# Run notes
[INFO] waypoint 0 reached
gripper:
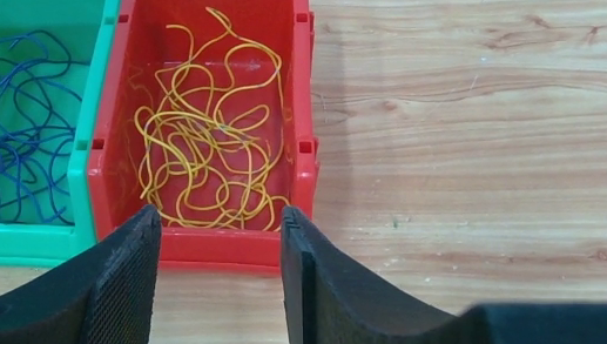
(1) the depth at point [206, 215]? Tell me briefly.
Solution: I'd say 32.8cm.
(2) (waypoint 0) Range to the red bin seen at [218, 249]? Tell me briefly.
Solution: It's about 28.3cm away.
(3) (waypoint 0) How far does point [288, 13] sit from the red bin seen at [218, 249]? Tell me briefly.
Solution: Roughly 15.9cm in a straight line.
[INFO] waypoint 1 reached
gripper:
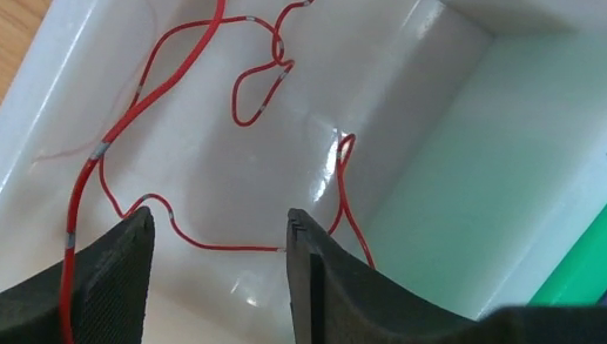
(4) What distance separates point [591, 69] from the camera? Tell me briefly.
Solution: 12.5cm, roughly.
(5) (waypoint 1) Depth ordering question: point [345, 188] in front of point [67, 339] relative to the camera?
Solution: no
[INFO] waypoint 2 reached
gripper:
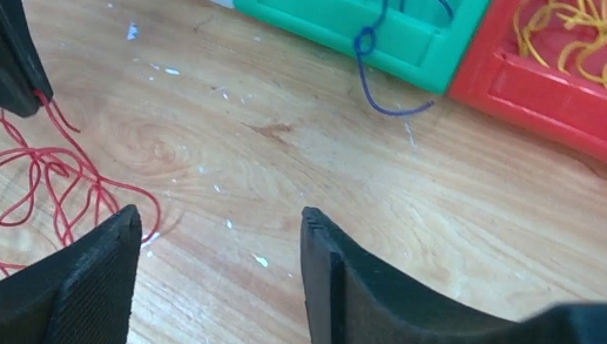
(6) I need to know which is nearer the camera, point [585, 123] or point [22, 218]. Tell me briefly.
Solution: Point [585, 123] is closer.
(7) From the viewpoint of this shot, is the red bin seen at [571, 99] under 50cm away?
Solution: yes
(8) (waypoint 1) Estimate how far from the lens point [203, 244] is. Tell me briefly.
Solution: About 18.9cm.
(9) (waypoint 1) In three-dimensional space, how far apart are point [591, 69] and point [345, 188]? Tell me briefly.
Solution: I get 8.7cm.
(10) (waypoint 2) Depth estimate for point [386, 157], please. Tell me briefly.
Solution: Maybe 27.0cm.
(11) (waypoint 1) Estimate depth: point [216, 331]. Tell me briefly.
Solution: About 19.5cm.
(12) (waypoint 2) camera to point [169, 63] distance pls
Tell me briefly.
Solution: Roughly 29.7cm from the viewpoint.
